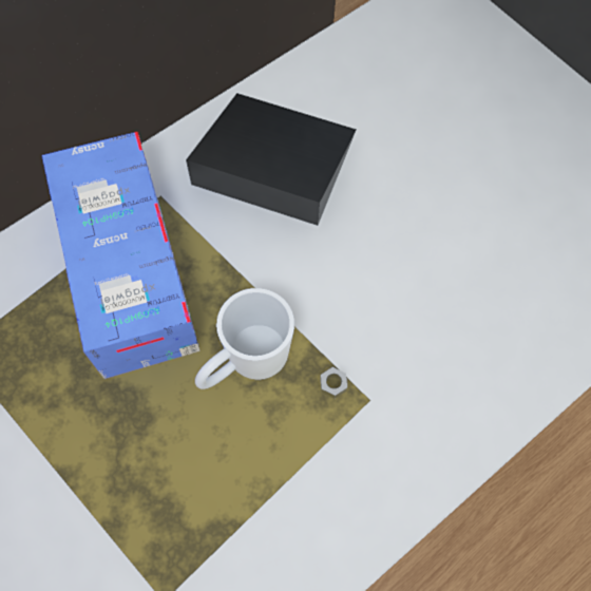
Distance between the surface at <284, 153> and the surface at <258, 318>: 20.1 centimeters
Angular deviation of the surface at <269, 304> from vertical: 4 degrees
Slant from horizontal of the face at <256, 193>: 90 degrees
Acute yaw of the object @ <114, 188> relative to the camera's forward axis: 19 degrees
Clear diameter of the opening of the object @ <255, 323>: 6.5 centimeters
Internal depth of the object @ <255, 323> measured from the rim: 7.5 centimeters
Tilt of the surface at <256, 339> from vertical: 90 degrees
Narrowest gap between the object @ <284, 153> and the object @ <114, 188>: 4.2 centimeters
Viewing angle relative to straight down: 24 degrees
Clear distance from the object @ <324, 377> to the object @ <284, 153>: 17.3 centimeters
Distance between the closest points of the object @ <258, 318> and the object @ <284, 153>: 12.8 centimeters
